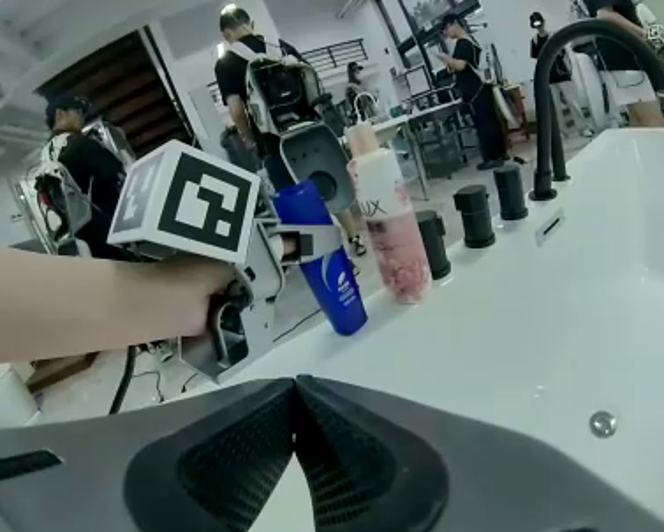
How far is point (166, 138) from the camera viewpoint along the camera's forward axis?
2.844 meters

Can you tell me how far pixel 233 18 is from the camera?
1020mm

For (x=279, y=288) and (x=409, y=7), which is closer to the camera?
(x=279, y=288)

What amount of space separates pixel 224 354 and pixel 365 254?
5.510 feet

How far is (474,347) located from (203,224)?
244 mm

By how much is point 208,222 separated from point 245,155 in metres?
2.580

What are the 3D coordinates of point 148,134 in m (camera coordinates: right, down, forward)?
(-2.303, -1.662, 2.666)

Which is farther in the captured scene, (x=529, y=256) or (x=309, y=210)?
(x=529, y=256)

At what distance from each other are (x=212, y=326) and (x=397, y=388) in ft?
0.536

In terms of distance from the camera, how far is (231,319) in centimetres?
18.6

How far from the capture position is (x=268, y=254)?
178 millimetres

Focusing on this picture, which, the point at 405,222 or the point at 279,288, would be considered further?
the point at 405,222

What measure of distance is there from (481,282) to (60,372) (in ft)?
10.203

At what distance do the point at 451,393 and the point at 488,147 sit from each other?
296.9 cm

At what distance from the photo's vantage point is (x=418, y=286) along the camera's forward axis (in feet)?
1.008

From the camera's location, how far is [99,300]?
12.0 cm

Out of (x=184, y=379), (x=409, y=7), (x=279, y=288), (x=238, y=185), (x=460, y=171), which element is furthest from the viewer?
(x=409, y=7)

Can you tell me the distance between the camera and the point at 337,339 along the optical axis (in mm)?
311

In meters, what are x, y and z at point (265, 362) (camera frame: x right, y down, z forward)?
(-0.081, 0.120, 0.315)

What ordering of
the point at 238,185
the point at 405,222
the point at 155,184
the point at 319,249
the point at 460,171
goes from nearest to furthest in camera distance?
the point at 155,184 < the point at 238,185 < the point at 319,249 < the point at 405,222 < the point at 460,171

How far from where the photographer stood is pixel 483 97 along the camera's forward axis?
2.173 metres

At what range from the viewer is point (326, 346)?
1.006 feet

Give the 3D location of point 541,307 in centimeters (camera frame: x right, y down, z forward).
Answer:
(21.0, 4.4, 23.6)
